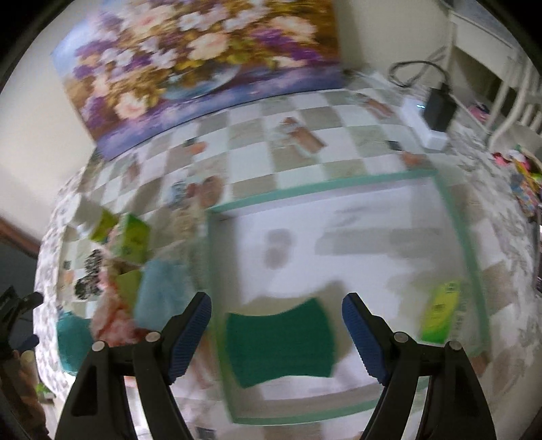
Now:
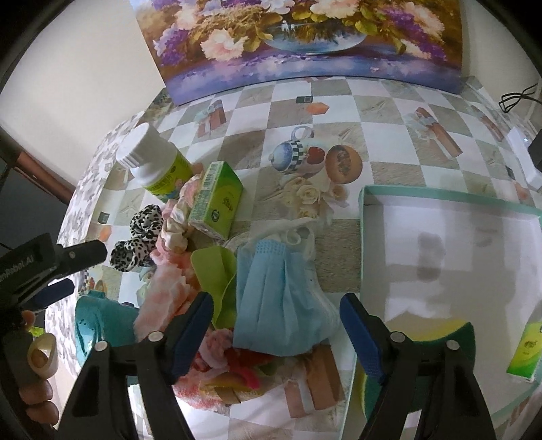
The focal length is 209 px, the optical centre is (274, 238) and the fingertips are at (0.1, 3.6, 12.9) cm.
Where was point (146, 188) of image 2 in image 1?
[88, 238]
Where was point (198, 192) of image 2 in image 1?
[116, 236]
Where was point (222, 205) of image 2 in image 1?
[131, 242]
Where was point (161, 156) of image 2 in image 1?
[92, 215]
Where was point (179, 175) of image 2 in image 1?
[107, 225]
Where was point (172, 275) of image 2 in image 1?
[109, 294]
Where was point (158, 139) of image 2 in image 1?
[89, 203]
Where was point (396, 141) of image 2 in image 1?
[254, 158]
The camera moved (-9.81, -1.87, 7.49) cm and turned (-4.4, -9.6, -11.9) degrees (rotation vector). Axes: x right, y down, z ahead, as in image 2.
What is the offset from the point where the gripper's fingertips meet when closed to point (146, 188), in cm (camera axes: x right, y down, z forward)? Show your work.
In image 1: (88, 238)
Lens distortion: too large to triangulate
Depth: about 19.4 cm
Right of the camera: about -14.1 cm
Down from the camera: about -5.6 cm
Offset = (right, down, depth) - fingertips = (-14.1, -5.6, 19.4) - (0.1, 3.6, 12.9) = (-14.2, -9.2, 6.5) cm
Between the fingers? no
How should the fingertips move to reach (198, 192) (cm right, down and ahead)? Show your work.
In image 1: (116, 236)
Lens distortion: too large to triangulate
Depth: about 17.7 cm
Right of the camera: about -6.9 cm
Down from the camera: about -4.2 cm
Offset = (right, down, depth) - fingertips = (-6.9, -4.2, 17.7) - (0.1, 3.6, 12.9) = (-7.0, -7.8, 4.8) cm
Between the fingers? no
